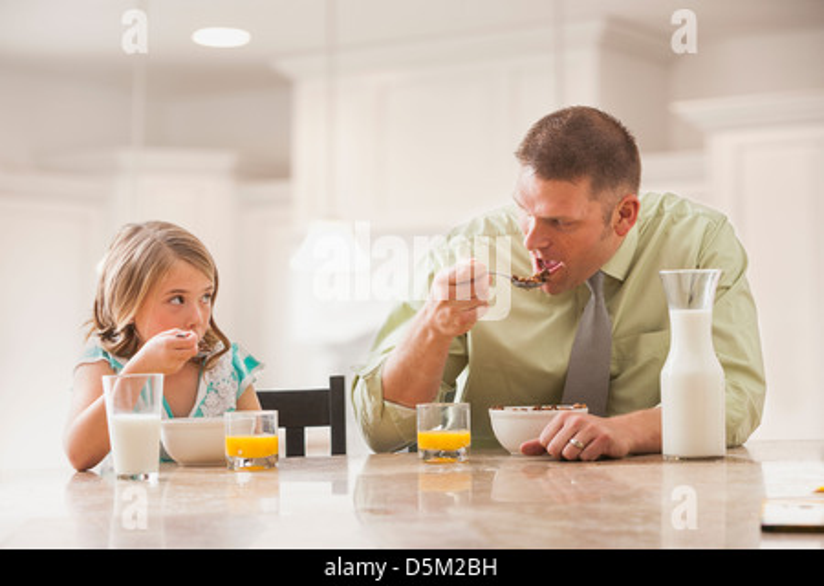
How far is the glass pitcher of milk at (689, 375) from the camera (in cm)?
149.3
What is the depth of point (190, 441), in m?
1.554
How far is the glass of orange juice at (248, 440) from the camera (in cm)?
148.9
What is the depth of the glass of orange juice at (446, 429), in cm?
152.9
